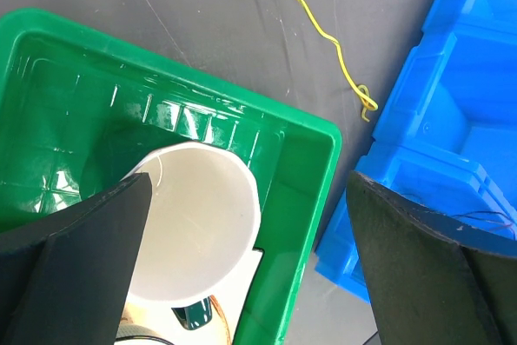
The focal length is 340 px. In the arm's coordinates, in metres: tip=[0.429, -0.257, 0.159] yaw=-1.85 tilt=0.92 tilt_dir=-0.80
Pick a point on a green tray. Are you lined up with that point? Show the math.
Green tray: pixel (62, 88)
Where the gripper would land if lowered straight down: (218, 170)
Gap right in the image ~ -0.061 m
Gap up in the image ~ 0.044 m
Image right, in the arm's axes = (cos(yaw), sin(yaw)) = (cos(-1.85), sin(-1.85)) = (-0.276, -0.961)
Image up, in the arm's axes = (-sin(yaw), cos(yaw)) = (0.961, -0.276)
Move = gap right * image right + gap up * image up = -0.061 * (-0.276, -0.961) + 0.044 * (0.961, -0.276) = (0.059, 0.046) m
New position = tip + move = (0.429, -0.257) + (0.059, 0.046) = (0.488, -0.211) m
Distance to move = sqrt(0.059**2 + 0.046**2) = 0.075 m
Lined up (within 0.02 m)? 0.075 >= 0.02, so no
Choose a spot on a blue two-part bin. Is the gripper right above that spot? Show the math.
Blue two-part bin: pixel (461, 95)
Where the gripper would land if lowered straight down: (218, 170)
Gap right in the image ~ 0.423 m
Gap up in the image ~ 0.039 m
Image right, in the arm's axes = (cos(yaw), sin(yaw)) = (cos(-1.85), sin(-1.85)) = (-0.276, -0.961)
Image up, in the arm's axes = (-sin(yaw), cos(yaw)) = (0.961, -0.276)
Move = gap right * image right + gap up * image up = 0.423 * (-0.276, -0.961) + 0.039 * (0.961, -0.276) = (-0.079, -0.417) m
New position = tip + move = (0.429, -0.257) + (-0.079, -0.417) = (0.350, -0.674) m
Distance to move = sqrt((-0.079)**2 + (-0.417)**2) = 0.424 m
Lined up (within 0.02 m)? 0.424 >= 0.02, so no
